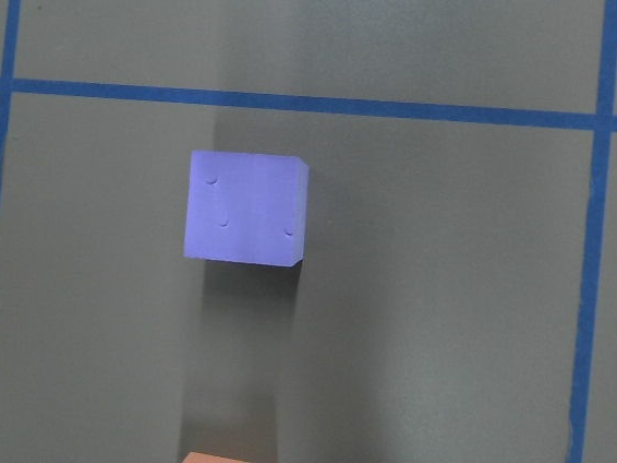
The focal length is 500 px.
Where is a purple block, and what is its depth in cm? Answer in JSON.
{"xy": [246, 198], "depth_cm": 27.2}
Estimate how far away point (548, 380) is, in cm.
29.6
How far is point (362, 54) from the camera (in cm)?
33.0
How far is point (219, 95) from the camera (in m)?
0.344
